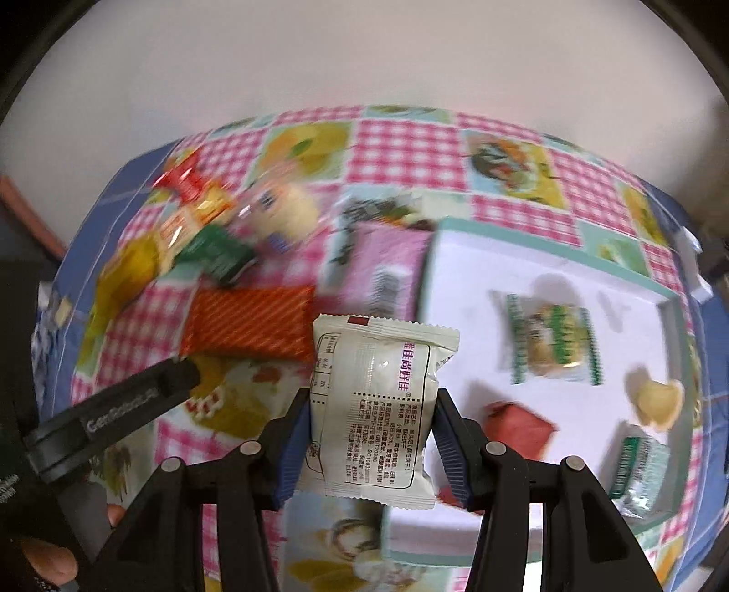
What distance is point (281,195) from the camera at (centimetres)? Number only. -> 19.0
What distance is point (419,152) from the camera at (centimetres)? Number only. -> 26.3
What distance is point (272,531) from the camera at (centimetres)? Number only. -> 14.5
